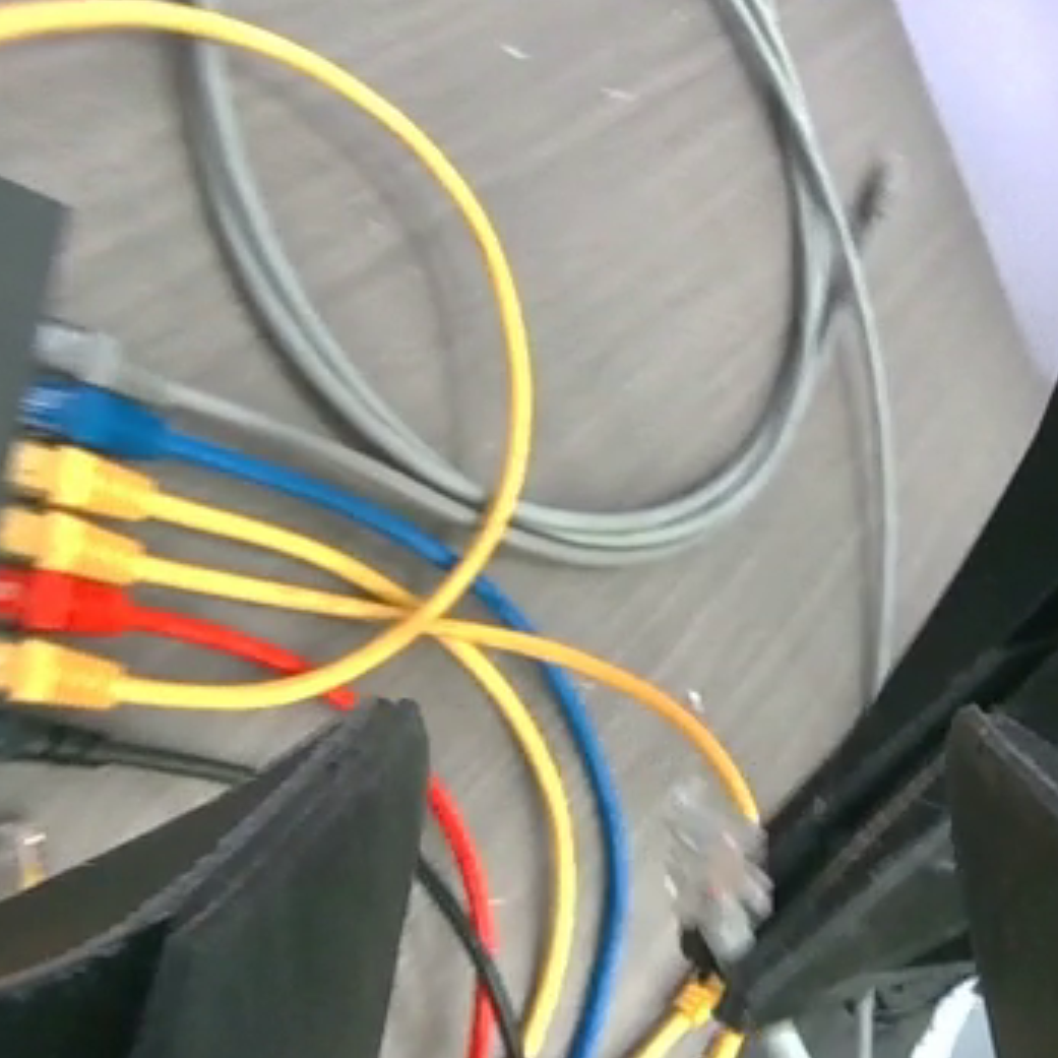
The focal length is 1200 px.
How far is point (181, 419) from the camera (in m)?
0.300
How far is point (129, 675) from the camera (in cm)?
27.2
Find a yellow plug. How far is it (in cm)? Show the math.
Position in the image: (68, 477)
Edge pixels: (7, 466), (154, 493)
Span in the image = sqrt((154 - 7)**2 + (493 - 466)**2) = 149 px
Physical span ~ 3.1 cm
Distance = focal length * physical span / span in the image = 1200 * 3.1 / 149 = 25.0 cm
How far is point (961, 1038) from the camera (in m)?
0.550
